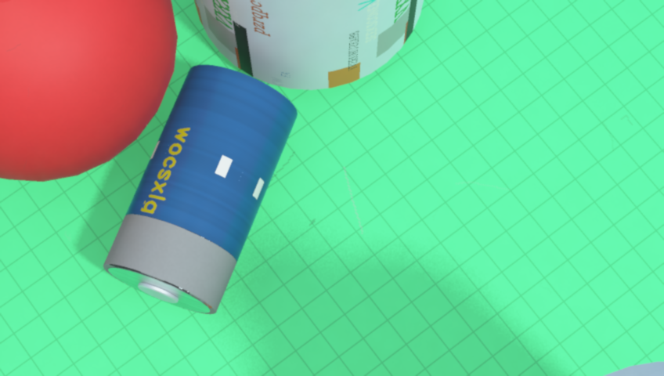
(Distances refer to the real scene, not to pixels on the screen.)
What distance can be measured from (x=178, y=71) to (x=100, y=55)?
66 millimetres

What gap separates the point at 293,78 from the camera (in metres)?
0.401

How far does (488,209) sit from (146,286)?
0.330 feet

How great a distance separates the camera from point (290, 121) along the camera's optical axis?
391 millimetres

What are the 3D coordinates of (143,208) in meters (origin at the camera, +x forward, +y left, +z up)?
(0.374, 0.050, -0.005)

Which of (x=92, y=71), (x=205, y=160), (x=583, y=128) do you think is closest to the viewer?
(x=92, y=71)

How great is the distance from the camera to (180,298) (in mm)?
379

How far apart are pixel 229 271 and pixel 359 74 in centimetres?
7.1

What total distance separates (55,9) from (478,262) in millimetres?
138

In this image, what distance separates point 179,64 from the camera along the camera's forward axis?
0.417m

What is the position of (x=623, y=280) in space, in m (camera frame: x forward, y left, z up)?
(0.399, -0.083, -0.026)

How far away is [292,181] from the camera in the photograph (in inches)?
16.02

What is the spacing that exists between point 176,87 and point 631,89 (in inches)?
5.27

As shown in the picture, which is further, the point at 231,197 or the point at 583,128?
the point at 583,128

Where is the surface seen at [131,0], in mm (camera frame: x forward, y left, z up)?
(358, 51, 48)

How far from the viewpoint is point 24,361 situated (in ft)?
1.286

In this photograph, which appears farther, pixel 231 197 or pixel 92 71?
pixel 231 197

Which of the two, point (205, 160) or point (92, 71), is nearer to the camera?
point (92, 71)

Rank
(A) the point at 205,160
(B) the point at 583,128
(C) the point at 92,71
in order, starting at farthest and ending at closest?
(B) the point at 583,128
(A) the point at 205,160
(C) the point at 92,71

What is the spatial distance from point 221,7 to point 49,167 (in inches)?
2.42

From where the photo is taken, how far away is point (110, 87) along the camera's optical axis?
35.6 centimetres

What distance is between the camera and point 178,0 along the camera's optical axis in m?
0.423

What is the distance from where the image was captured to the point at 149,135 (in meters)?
0.411
